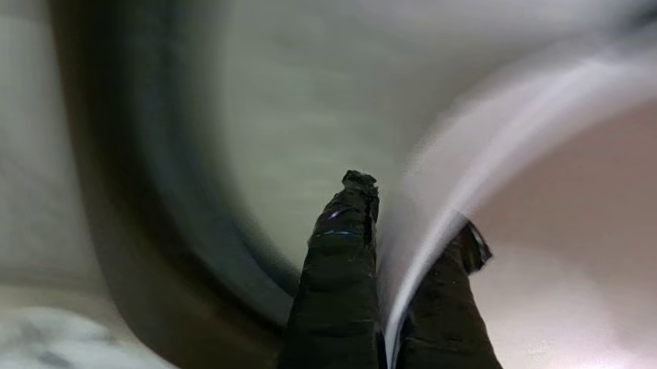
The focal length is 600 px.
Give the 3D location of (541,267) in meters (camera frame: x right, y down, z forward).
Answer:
(0.056, 0.022, 0.158)

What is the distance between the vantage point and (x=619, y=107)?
143 mm

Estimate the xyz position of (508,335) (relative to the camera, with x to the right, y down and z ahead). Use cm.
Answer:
(4.8, 4.1, 15.9)

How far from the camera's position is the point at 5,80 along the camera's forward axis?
0.37 m

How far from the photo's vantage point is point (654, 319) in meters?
0.16

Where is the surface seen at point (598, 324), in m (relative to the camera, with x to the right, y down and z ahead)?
(0.073, 0.038, 0.159)

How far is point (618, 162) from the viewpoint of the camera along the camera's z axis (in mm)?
148

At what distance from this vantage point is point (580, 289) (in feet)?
0.52

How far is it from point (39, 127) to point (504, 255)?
32.6cm

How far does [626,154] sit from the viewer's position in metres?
0.15

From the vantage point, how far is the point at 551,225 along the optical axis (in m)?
0.15

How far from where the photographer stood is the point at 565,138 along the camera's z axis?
14.7 centimetres

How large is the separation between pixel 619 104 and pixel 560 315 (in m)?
0.06

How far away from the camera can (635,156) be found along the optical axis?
14.8cm
